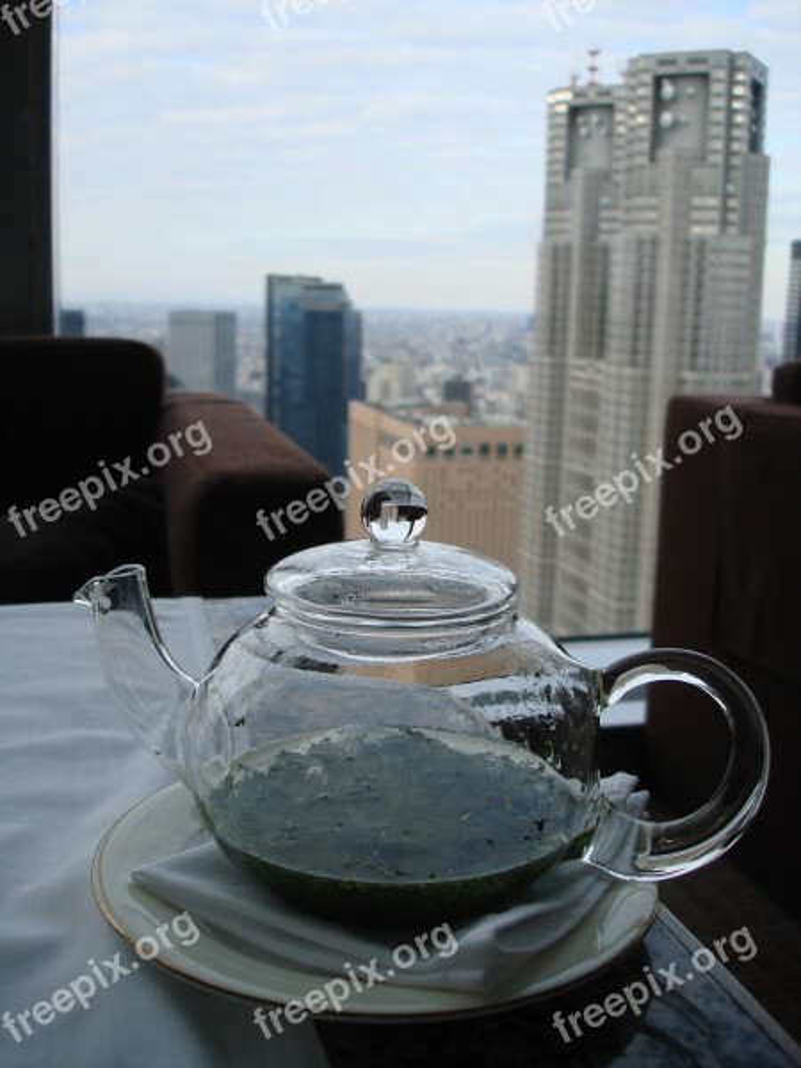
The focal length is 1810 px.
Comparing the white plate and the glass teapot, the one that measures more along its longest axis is the glass teapot.
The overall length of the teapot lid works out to seven centimetres.
